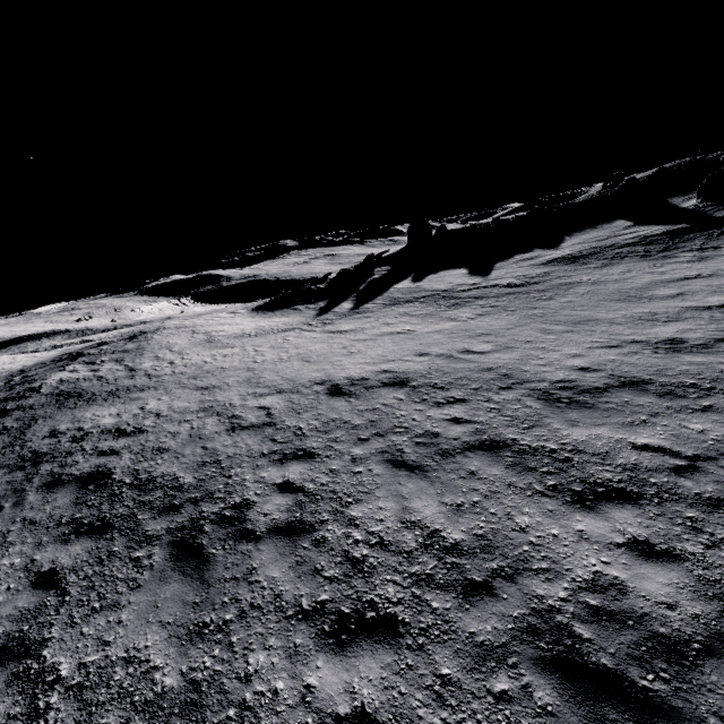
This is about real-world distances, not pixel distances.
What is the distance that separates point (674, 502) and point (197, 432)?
33.8ft

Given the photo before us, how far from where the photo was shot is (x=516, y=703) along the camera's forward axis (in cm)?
366

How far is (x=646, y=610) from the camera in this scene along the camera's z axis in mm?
4160

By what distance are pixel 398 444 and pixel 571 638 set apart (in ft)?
14.6

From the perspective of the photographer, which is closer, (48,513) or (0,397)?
(48,513)

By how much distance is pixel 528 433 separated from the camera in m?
7.56

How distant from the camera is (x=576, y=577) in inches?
183

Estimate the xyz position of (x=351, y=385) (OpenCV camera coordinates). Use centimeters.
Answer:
(-34, 74, 1154)

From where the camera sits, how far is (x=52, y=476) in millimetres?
8977

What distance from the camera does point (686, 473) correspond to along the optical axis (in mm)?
5832

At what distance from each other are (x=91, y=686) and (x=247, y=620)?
1897 millimetres

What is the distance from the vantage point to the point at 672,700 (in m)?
3.45

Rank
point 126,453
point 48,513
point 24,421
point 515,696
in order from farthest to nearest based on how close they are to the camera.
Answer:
point 24,421 > point 126,453 > point 48,513 > point 515,696

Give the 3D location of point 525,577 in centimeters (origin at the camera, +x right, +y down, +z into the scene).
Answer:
(215, 284, 477)

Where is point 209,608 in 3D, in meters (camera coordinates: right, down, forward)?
(-2.16, 3.49, 5.13)

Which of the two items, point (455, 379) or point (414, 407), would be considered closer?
point (414, 407)

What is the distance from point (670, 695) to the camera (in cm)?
349

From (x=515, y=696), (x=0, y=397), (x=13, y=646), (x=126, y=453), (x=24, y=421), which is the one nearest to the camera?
(x=515, y=696)

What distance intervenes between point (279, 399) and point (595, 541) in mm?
8644

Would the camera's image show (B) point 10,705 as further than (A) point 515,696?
Yes

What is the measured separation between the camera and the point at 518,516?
5.68m

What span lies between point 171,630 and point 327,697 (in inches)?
95.1

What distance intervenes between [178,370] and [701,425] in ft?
56.0
